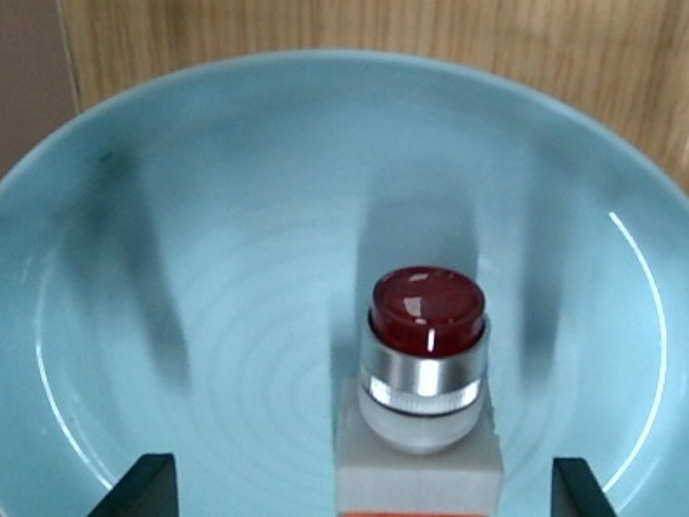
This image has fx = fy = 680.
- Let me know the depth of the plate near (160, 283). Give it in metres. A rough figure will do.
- 0.16 metres
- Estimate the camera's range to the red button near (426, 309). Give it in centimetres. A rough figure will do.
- 14 centimetres
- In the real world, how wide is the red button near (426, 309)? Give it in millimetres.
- 24 millimetres
